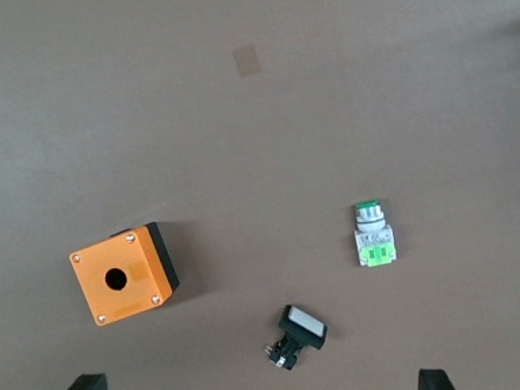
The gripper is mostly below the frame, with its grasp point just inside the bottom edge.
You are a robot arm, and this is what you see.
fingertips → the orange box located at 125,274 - 14.6 in
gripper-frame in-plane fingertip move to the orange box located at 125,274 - left by 6.2 in, then down by 2.0 in
